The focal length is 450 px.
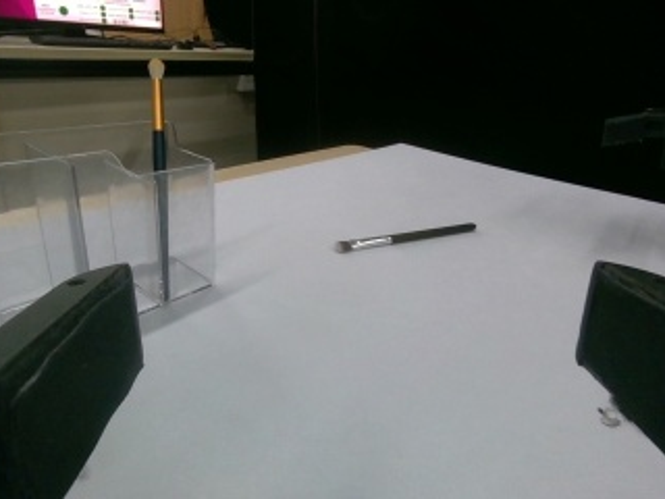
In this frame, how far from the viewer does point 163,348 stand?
24.3 centimetres

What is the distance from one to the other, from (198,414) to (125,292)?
0.462ft

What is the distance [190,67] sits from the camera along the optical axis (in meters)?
1.237

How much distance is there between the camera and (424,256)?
383mm

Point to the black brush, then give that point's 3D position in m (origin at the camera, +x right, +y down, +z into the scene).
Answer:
[406, 240], at (0.065, -0.008, 0.402)

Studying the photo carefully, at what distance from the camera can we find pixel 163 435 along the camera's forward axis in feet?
0.626

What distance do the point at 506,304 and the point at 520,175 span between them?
39.3cm

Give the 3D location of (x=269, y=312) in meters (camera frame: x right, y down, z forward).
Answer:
(-0.040, 0.040, 0.284)

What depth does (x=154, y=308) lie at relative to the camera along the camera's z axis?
0.273m

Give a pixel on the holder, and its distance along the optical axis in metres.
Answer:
[69, 223], 0.210 metres

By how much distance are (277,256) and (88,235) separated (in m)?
0.158

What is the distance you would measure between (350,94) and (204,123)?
626 mm

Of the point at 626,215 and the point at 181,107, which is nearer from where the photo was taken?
the point at 626,215

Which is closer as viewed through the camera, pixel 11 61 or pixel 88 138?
pixel 88 138

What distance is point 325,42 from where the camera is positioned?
5.164 ft

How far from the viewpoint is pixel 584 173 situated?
3.763ft

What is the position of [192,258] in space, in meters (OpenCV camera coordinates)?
(-0.089, 0.006, 0.281)

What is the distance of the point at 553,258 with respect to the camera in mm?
409

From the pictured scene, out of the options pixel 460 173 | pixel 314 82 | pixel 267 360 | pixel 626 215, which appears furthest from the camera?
pixel 314 82
